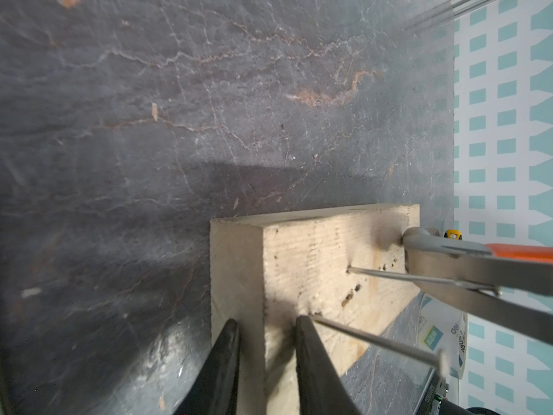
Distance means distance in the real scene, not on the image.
- line length pixel (159, 371) to pixel (206, 383): 4.7 cm
- 3D dist pixel (445, 174) to pixel (377, 47): 37.6 cm
- viewer distance to pixel (377, 47): 24.8 cm
- pixel (263, 62) depth value: 13.3 cm
